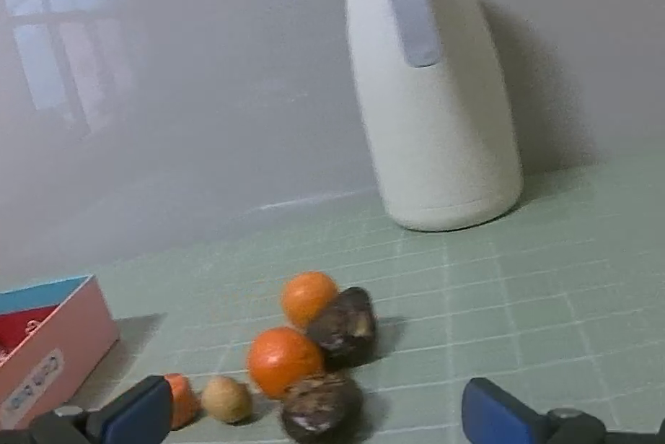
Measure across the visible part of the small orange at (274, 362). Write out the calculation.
True span ~ 3.7 cm
Edge pixels: (251, 377), (310, 340)
Apparent span = sqrt((310 - 251)**2 + (377 - 340)**2) = 70 px
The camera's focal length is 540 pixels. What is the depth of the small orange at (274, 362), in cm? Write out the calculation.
Depth = focal length * true span / apparent span = 540 * 3.7 / 70 = 28.5 cm
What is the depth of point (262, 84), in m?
0.553
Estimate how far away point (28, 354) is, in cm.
30.7
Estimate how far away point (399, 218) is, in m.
0.464
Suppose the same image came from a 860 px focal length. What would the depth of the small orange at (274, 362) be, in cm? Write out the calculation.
Depth = focal length * true span / apparent span = 860 * 3.7 / 70 = 45.5 cm
